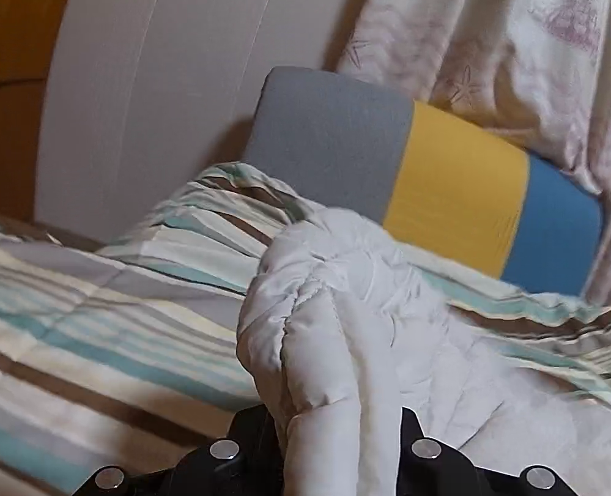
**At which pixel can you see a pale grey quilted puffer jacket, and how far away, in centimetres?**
(x=337, y=342), 9cm

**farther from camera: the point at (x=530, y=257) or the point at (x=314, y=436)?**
point at (x=530, y=257)

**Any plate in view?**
No.

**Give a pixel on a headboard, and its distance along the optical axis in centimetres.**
(x=453, y=189), 90cm

